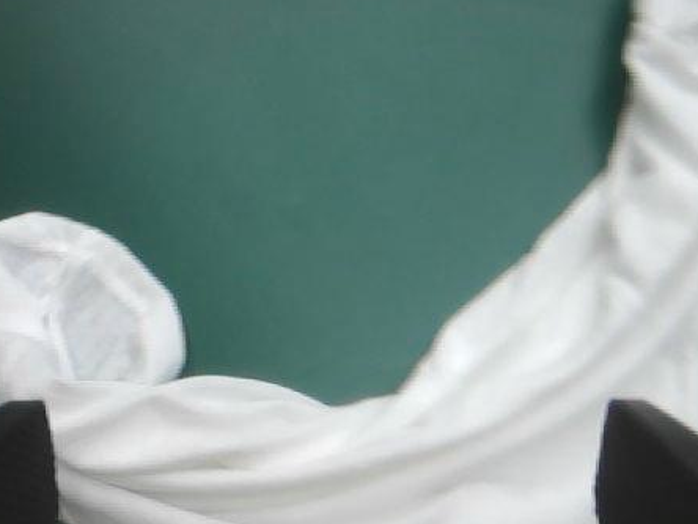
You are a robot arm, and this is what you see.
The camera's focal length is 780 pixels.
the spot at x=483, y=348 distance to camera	368 mm.
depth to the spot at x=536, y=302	373 mm.
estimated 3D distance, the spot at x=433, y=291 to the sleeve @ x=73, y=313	168 mm.
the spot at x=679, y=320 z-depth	372 mm.
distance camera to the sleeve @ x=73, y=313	350 mm.
